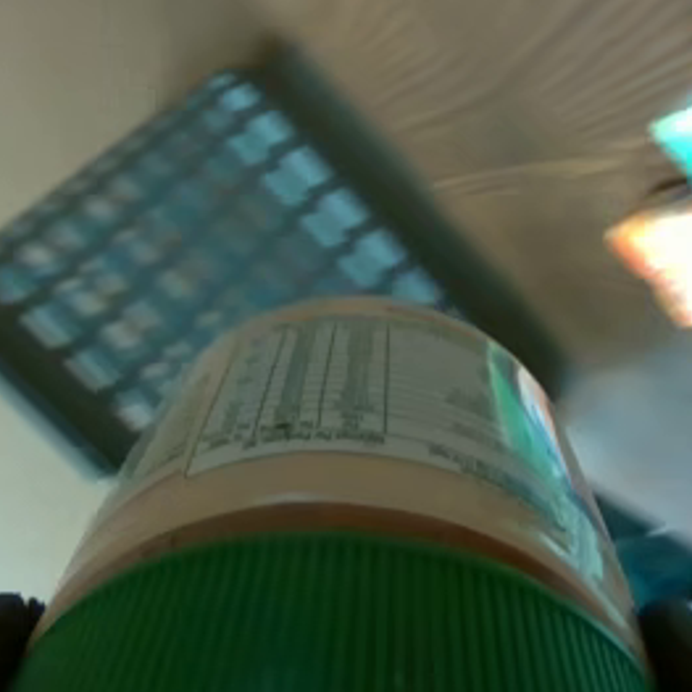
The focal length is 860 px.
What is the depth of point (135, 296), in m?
0.522
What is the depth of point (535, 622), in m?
0.072
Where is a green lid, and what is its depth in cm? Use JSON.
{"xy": [293, 664], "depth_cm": 6.4}
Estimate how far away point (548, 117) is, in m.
0.360
